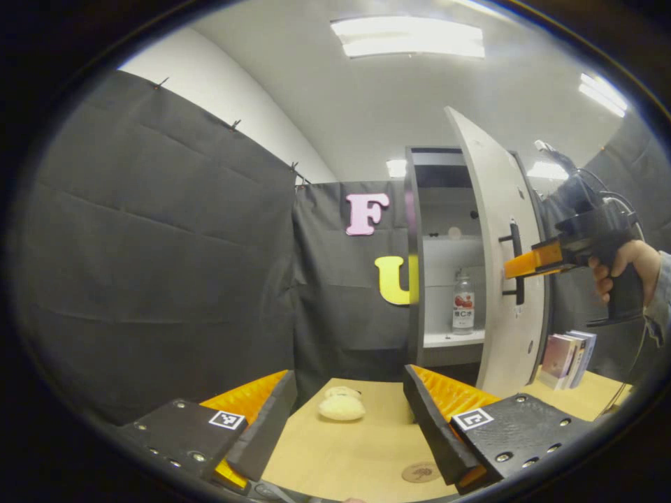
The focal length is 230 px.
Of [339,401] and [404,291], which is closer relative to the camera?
[339,401]

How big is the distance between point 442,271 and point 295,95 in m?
2.393

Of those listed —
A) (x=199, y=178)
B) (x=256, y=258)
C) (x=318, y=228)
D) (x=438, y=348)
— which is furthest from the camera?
(x=318, y=228)

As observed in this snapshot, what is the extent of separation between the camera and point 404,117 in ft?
7.062

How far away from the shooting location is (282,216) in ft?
4.582

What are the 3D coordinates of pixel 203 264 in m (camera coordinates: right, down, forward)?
(-0.516, 0.054, 0.760)

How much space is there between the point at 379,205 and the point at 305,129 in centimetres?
183.6

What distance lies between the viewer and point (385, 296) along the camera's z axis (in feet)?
4.445

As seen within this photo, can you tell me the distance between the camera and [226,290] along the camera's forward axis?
2.824 feet

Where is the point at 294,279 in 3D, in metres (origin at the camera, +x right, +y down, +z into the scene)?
(-0.265, 0.201, 1.415)

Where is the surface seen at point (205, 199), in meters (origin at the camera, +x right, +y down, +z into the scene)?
(-0.533, -0.241, 0.785)

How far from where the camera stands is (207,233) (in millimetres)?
795

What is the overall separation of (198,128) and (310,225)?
1.021m

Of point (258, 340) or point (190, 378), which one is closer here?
point (190, 378)

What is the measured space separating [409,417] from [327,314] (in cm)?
87.7

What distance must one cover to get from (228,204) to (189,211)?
0.239m

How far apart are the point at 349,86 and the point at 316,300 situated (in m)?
2.316

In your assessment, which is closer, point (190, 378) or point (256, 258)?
point (190, 378)

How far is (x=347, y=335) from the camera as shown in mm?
1267

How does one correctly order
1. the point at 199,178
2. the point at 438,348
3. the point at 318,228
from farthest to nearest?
the point at 318,228 > the point at 199,178 > the point at 438,348

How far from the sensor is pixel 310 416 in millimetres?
584

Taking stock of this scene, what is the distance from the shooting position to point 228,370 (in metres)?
0.753

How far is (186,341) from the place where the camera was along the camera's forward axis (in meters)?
0.608
